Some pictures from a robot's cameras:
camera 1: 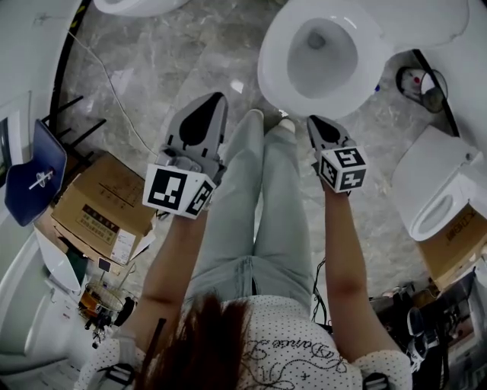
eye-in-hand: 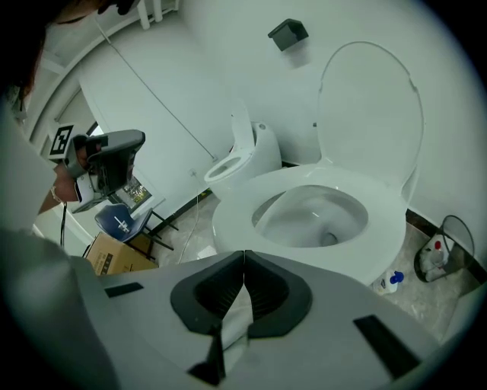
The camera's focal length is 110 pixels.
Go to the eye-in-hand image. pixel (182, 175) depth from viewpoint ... 4.4 ft
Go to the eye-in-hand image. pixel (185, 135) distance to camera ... 3.9 ft
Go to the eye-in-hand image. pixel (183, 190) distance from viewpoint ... 4.7 ft
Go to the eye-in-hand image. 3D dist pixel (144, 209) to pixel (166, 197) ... 1.3 ft
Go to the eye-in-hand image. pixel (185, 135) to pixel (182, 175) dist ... 1.6 ft
